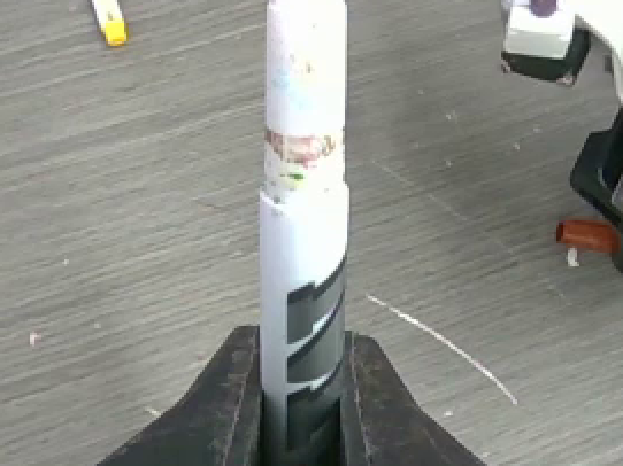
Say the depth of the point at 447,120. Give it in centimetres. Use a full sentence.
Seen from the camera, the point at 447,120 lies at a depth of 42 centimetres.

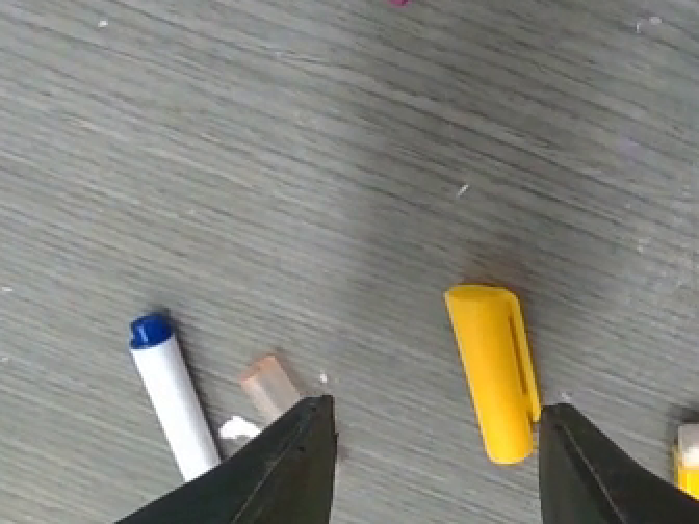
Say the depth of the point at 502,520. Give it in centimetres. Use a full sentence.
Seen from the camera, the point at 502,520 lies at a depth of 20 centimetres.

